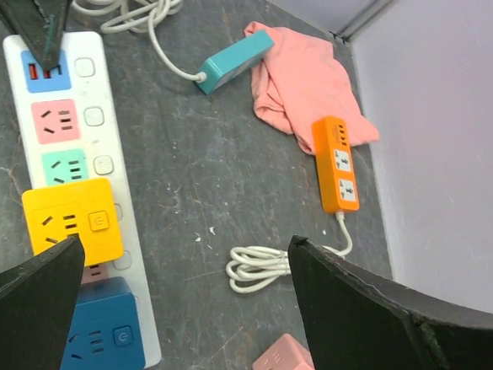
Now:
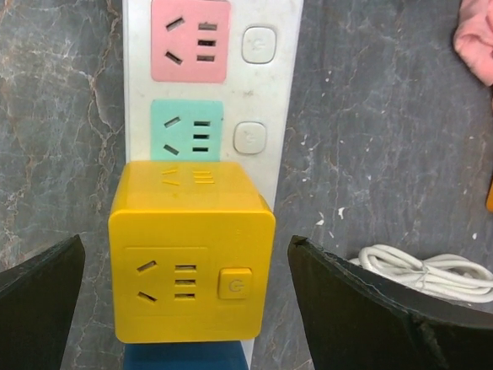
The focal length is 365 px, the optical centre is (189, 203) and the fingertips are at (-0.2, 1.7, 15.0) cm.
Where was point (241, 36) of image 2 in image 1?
[83, 114]
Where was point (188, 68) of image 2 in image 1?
[58, 134]
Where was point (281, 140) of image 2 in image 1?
[125, 167]
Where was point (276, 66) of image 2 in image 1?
[107, 125]
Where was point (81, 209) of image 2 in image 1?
[13, 255]
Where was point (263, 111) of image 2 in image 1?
[107, 149]
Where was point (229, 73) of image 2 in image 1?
[82, 133]
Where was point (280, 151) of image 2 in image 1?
[124, 171]
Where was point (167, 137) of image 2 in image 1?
[55, 174]
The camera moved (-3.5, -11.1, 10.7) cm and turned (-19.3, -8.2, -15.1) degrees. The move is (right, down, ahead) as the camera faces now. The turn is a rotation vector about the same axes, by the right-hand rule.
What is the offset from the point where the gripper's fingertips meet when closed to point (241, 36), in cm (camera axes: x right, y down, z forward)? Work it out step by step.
Same point in image 1: (83, 114)
Lens distortion: small
With the camera's turn undone = (83, 114) rotated by (19.3, 8.2, 15.1) degrees = (173, -51)
Parallax in y = -51 - 36 = -87 px
Pixels from centre = -51 - 203 = -254 px
Depth = (focal length * move down - pixels from centre * move ahead) / parallax = (365 * (-11.1) - (-254) * 10.7) / (-87) = (-4051.5 - (-2717.8)) / (-87) = -1333.7 / (-87) = 15.3 cm
Right of the camera = (x - centre x) * depth / focal length = (241 - 189) * 15.3 / 365 = 2.2 cm
Down from the camera = (y - centre y) * depth / focal length = (36 - 203) * 15.3 / 365 = -7.0 cm
Offset = (right, down, depth) - fingertips = (2.2, -7.0, 15.3) - (-0.2, 1.7, 15.0) = (2.4, -8.7, 0.3) cm
Would the fingertips close on that exact spot? no
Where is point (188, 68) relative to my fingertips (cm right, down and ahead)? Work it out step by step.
Same point in image 1: (58, 134)
Lens distortion: small
With the camera's turn undone = (58, 134) rotated by (19.3, 8.2, 15.1) degrees = (142, -31)
Parallax in y = -31 - 68 = -99 px
Pixels from centre = -31 - 203 = -234 px
Depth = (focal length * move down - pixels from centre * move ahead) / parallax = (365 * (-11.1) - (-234) * 10.7) / (-99) = (-4051.5 - (-2503.8)) / (-99) = -1547.7 / (-99) = 15.6 cm
Right of the camera = (x - centre x) * depth / focal length = (188 - 189) * 15.6 / 365 = 0.0 cm
Down from the camera = (y - centre y) * depth / focal length = (68 - 203) * 15.6 / 365 = -5.8 cm
Offset = (right, down, depth) - fingertips = (0.0, -5.8, 15.6) - (-0.2, 1.7, 15.0) = (0.2, -7.5, 0.6) cm
Would the fingertips close on that exact spot? no
